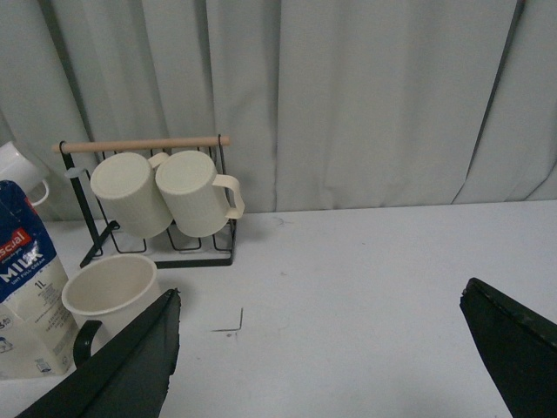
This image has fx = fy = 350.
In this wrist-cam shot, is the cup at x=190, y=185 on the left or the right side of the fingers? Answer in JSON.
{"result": "left"}

